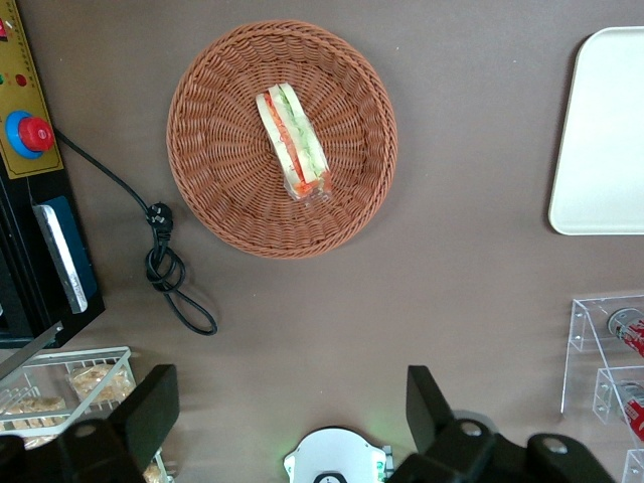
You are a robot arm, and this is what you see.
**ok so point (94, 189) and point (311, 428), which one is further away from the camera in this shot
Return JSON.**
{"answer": "point (311, 428)"}

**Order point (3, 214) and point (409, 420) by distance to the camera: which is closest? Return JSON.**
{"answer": "point (409, 420)"}

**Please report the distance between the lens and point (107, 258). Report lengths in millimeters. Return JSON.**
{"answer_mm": 614}

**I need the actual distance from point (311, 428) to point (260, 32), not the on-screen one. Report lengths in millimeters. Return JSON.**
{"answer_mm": 638}

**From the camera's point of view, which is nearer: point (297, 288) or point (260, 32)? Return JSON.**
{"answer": "point (260, 32)"}

